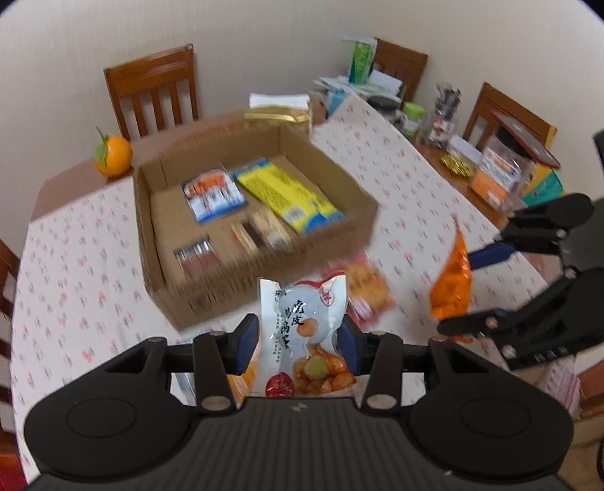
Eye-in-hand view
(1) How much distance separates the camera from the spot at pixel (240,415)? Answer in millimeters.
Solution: 55 mm.
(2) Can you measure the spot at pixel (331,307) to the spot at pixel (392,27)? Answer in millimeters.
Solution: 1623 mm.
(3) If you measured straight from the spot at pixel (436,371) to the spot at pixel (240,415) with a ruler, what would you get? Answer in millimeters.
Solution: 58 mm.
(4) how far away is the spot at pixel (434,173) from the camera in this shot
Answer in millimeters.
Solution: 483 mm.
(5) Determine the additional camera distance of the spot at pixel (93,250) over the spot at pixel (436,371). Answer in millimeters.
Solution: 258 mm.
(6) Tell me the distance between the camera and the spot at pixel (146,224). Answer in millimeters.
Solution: 306 mm.
